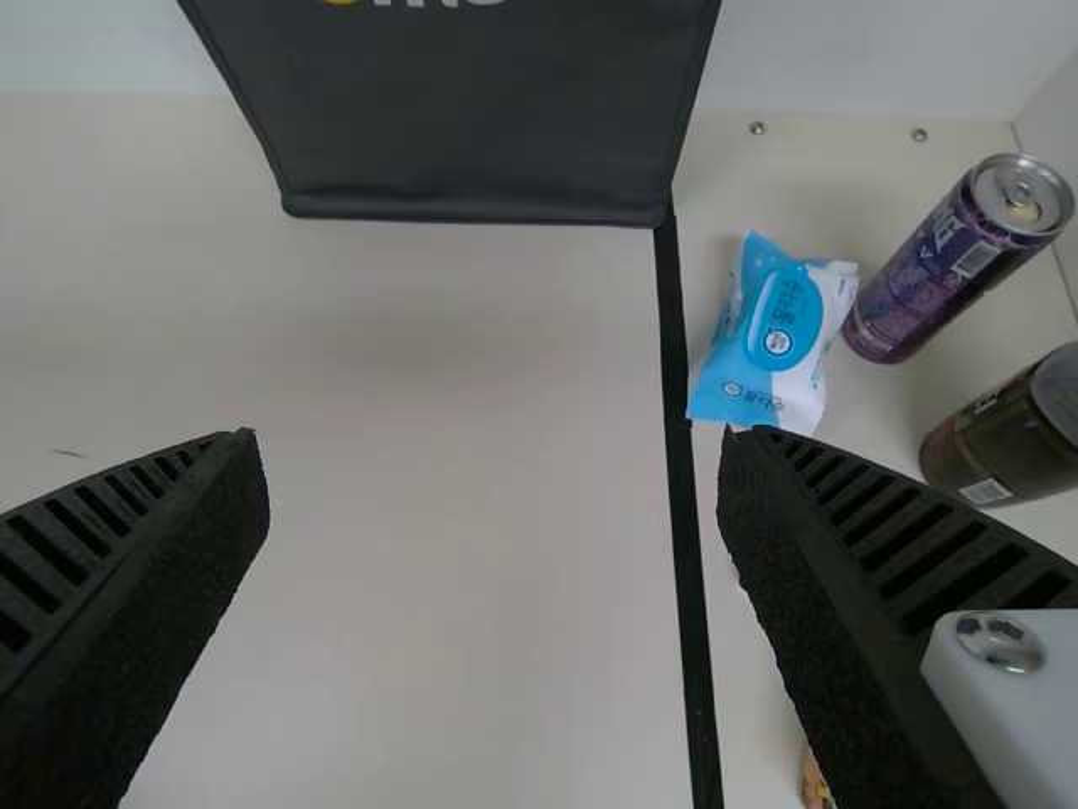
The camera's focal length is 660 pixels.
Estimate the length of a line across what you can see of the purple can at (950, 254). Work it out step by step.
Actual span ≈ 5.4 cm
Edges: (924, 221), (981, 292)
Span in the image = √((981 - 924)² + (292 - 221)²) = 91 px
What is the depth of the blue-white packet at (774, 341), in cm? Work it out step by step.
Actual span ≈ 7.1 cm
Edges: (719, 324), (822, 356)
Span in the image = √((822 - 719)² + (356 - 324)²) = 108 px
Distance from the camera = focal length × actual span / span in the image = 660 × 7.1 / 108 = 43.4 cm
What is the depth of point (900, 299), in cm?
42.5
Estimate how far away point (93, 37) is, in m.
0.511
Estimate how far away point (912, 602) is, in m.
0.072
